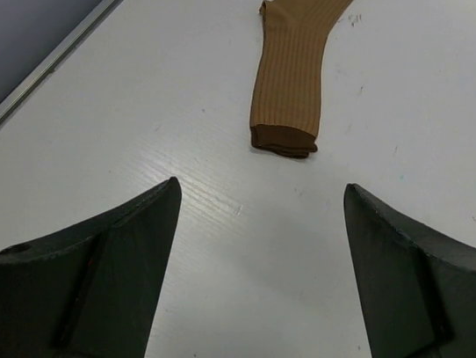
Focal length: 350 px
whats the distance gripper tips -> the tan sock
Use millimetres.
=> 340 millimeters
